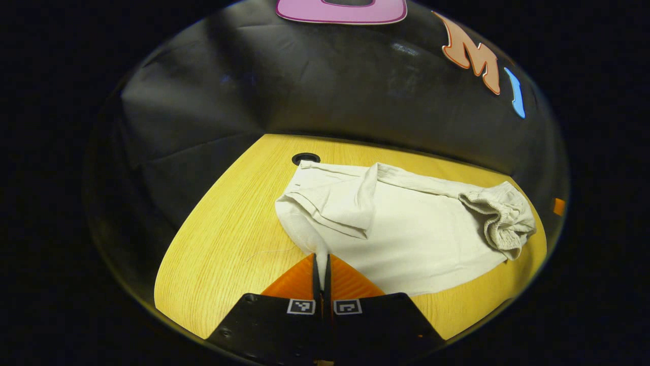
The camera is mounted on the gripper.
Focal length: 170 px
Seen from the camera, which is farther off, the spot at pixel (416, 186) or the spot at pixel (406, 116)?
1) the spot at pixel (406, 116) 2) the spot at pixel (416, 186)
1
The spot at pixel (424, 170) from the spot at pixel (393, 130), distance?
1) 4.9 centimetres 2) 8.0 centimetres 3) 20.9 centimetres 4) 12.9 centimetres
4
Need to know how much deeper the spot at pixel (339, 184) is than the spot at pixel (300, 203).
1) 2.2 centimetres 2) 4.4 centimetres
2
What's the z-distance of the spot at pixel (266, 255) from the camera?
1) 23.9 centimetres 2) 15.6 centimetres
2
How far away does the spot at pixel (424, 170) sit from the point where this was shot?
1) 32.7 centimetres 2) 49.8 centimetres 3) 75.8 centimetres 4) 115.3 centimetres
1
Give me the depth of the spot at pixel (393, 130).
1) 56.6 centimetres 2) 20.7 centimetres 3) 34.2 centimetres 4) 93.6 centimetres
3
